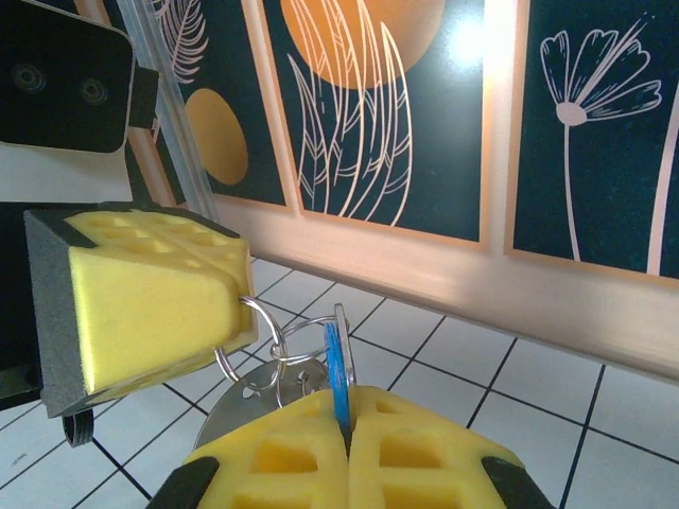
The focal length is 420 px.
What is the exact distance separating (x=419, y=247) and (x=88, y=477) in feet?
1.620

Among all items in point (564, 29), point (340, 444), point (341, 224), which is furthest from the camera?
point (341, 224)

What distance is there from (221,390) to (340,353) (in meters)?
0.508

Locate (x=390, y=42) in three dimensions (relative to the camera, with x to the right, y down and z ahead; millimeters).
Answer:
(61, -254, 489)

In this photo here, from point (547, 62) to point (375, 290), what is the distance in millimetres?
412

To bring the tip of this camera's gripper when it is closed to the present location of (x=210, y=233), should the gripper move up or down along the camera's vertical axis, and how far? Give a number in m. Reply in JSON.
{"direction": "up", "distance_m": 0.042}

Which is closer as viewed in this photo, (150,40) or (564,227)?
(564,227)

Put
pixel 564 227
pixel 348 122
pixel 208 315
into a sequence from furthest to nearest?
pixel 348 122 > pixel 564 227 > pixel 208 315

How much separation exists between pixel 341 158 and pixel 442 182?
0.533ft

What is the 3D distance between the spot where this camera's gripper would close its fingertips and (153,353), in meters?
0.046

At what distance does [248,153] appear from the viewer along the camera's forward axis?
2.424 feet

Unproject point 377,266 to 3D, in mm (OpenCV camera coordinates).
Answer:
(62, 13, 680)

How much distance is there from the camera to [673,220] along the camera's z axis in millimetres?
404

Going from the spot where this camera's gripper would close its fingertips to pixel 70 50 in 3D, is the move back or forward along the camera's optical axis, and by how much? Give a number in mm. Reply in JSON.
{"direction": "forward", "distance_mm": 40}

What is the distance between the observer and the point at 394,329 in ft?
1.950

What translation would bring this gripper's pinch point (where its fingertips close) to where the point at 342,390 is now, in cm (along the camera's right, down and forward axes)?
(-0.2, -1.0, -1.4)

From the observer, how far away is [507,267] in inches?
21.17

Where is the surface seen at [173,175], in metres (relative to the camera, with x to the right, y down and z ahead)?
(-0.332, -0.167, 0.836)

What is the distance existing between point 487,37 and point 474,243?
0.243 meters

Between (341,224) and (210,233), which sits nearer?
(210,233)

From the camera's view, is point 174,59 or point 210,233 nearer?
point 210,233

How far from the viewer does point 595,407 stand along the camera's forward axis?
440 millimetres

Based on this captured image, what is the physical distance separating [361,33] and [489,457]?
1.762 ft

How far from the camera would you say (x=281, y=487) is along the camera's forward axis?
0.189 feet

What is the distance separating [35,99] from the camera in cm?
13.1

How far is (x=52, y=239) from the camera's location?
10.1cm

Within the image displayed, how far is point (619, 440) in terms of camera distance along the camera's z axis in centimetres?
40.9
